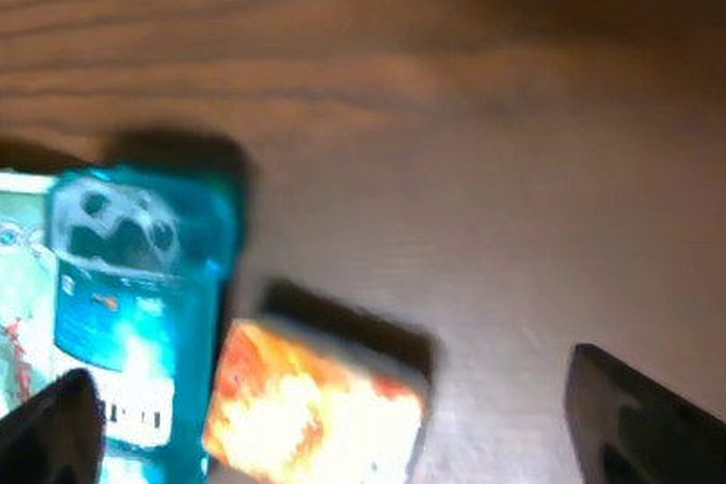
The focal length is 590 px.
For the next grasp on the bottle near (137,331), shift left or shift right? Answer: left
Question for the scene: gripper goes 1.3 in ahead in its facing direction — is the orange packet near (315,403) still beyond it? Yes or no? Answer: yes
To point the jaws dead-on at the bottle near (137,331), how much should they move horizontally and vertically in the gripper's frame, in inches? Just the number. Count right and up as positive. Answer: [-2.5, -2.1]
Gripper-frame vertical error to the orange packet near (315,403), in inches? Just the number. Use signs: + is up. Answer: -2.7
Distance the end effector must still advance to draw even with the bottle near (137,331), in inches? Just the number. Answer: 3.5
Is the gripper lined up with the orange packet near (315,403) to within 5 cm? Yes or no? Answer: no
